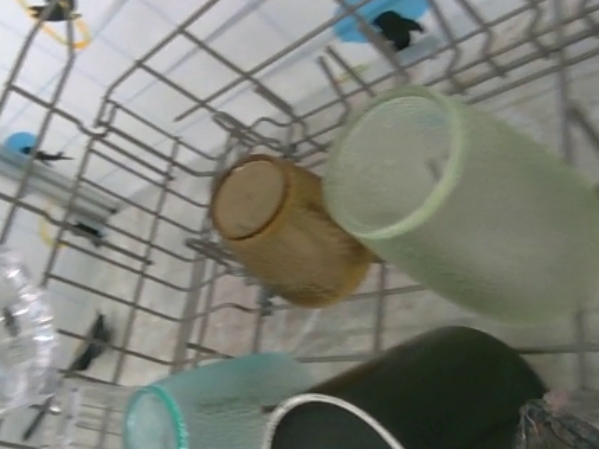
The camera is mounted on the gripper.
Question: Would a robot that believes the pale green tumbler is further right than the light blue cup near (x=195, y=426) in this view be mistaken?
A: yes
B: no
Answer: B: no

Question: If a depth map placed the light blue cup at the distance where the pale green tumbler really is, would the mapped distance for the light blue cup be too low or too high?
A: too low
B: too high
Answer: A: too low

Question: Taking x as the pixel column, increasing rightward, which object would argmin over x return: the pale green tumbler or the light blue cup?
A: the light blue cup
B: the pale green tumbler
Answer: A: the light blue cup

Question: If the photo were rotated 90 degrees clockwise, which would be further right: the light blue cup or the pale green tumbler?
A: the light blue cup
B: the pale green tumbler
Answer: B: the pale green tumbler

